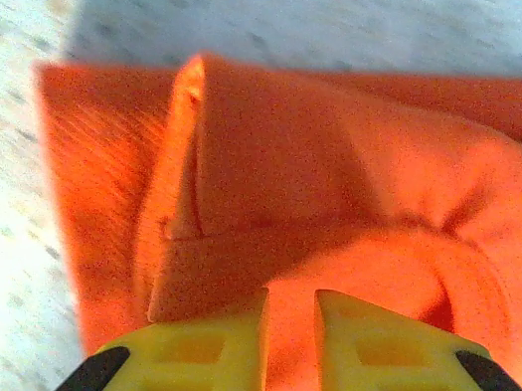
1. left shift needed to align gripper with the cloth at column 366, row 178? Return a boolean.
false
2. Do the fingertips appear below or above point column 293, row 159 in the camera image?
below
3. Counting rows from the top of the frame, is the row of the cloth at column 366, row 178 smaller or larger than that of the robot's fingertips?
smaller
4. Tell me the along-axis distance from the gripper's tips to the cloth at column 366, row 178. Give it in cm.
3.1 centimeters
